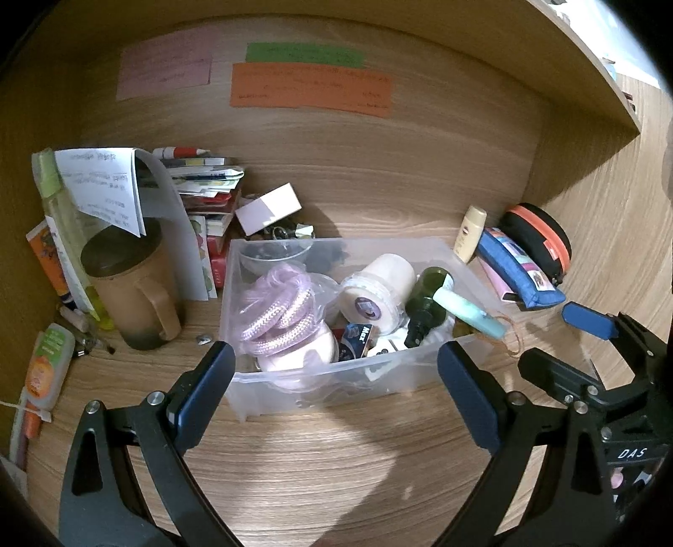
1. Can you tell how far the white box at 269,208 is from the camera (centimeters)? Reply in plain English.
From where the picture was taken, the white box at 269,208 is about 27.9 centimeters away.
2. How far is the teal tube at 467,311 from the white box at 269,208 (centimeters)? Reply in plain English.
Measured point to point, the teal tube at 467,311 and the white box at 269,208 are 22.9 centimeters apart.
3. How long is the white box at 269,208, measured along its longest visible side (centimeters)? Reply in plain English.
A ruler laid along the white box at 269,208 would read about 7.2 centimeters.
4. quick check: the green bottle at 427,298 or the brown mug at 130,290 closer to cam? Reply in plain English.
Out of the green bottle at 427,298 and the brown mug at 130,290, closest to the camera is the brown mug.
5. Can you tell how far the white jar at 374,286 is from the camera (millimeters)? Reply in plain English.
The distance between the lens and the white jar at 374,286 is 219 millimeters.
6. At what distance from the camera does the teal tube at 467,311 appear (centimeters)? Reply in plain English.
The teal tube at 467,311 has a depth from the camera of 19.3 centimeters.
